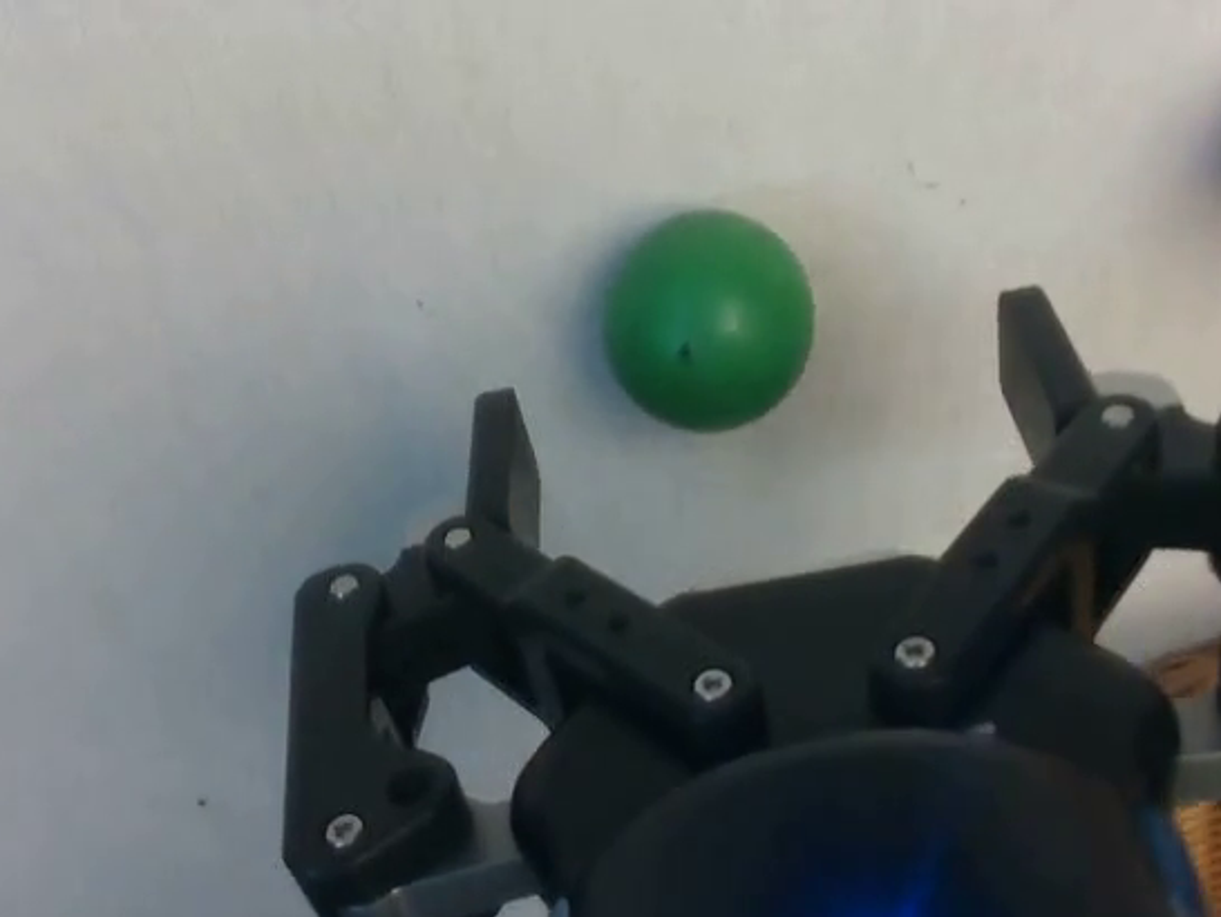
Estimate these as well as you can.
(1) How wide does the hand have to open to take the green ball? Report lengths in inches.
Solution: 1.6 inches
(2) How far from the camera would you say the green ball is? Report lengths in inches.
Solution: 10.2 inches
